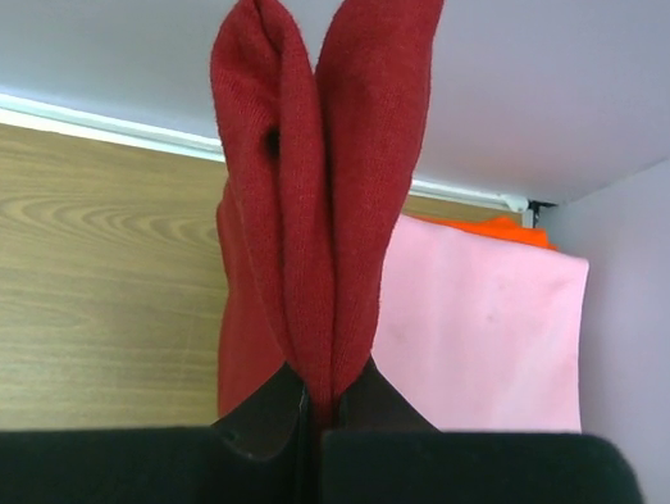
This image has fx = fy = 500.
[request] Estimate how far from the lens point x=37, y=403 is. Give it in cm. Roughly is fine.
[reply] 35
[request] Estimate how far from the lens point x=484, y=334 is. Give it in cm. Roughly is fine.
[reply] 37
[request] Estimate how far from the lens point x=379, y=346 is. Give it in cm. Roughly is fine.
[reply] 35
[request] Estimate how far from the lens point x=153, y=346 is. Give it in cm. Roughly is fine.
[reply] 37
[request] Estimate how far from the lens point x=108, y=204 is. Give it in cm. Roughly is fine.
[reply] 38
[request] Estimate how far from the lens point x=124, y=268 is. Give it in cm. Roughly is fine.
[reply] 38
